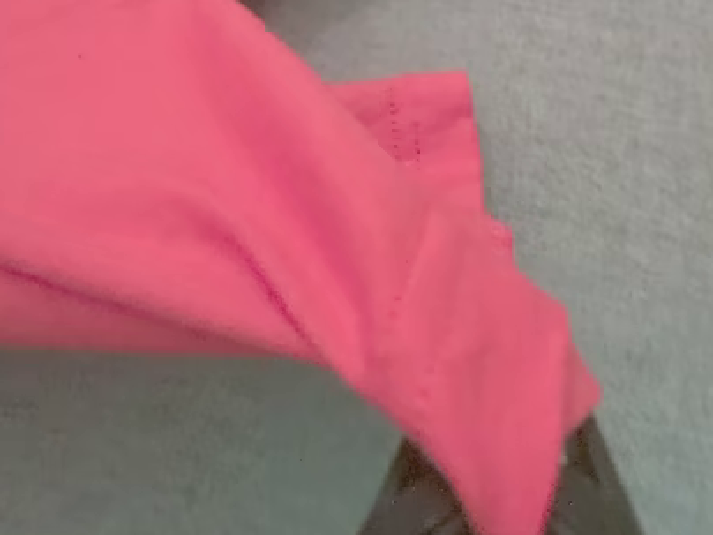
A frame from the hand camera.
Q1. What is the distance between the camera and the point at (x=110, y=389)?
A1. 18.6 cm

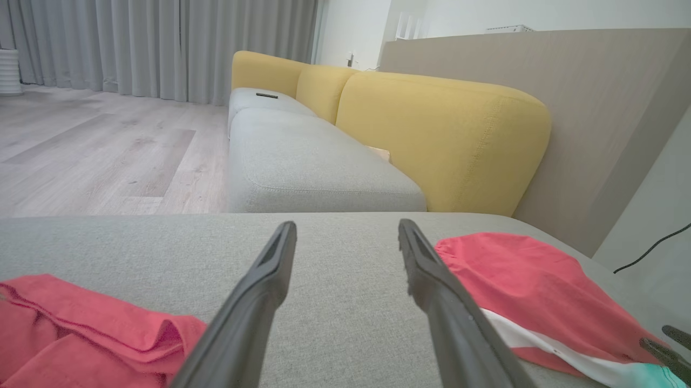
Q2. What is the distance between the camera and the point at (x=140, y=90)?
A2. 287.3 cm

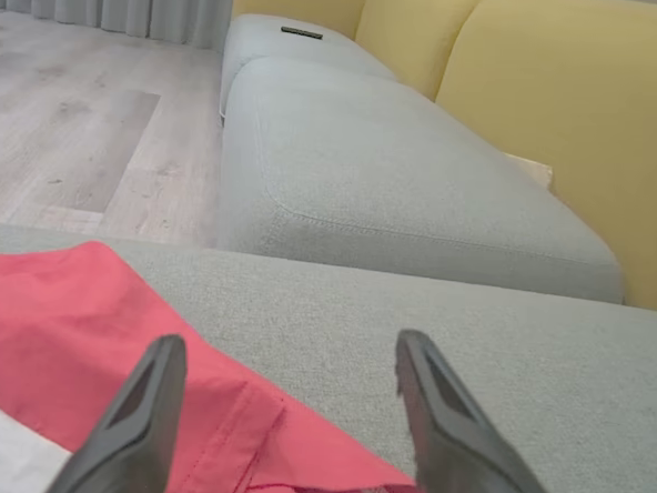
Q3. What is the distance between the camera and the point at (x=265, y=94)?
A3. 116.6 cm

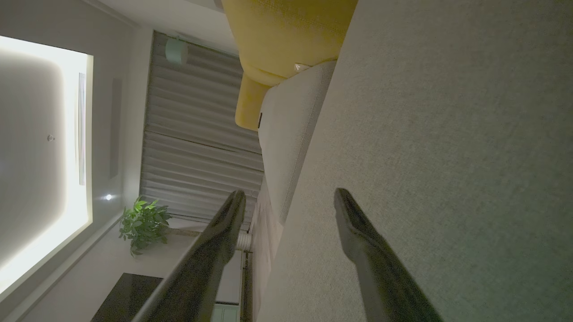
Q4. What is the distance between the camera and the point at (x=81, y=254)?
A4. 273.0 cm

